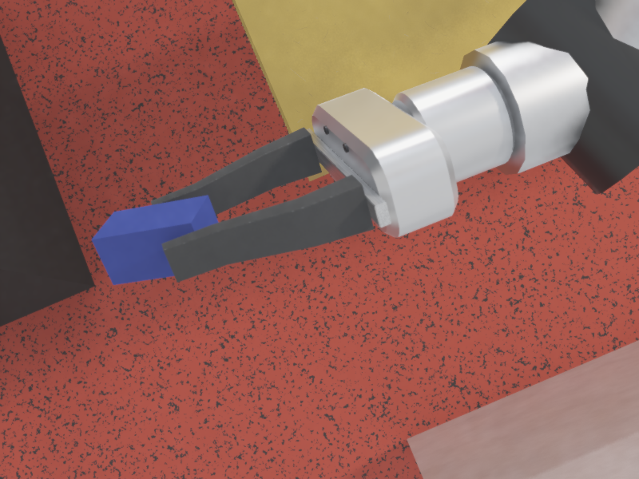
Prompt: What is the depth separation between the block @ (144, 236) and the spot at pixel (454, 40), the farther of the two?
Response: 18.8cm.

Prompt: What is the depth separation between the spot at pixel (583, 166) and the spot at pixel (44, 82), the farther of the two?
Response: 98.3cm.

Prompt: What is the depth separation between the spot at pixel (565, 141) and the spot at pixel (486, 7), the farther of the two?
Response: 16.3cm.

Prompt: How far is the spot at pixel (308, 473) from where the picture was taken?
Response: 128.2cm.

Prompt: what is distance of the spot at pixel (629, 44) to the camera
Response: 38.0cm.

Prompt: From the spot at pixel (629, 44), how far is the spot at pixel (583, 166)?
Response: 6.9cm.

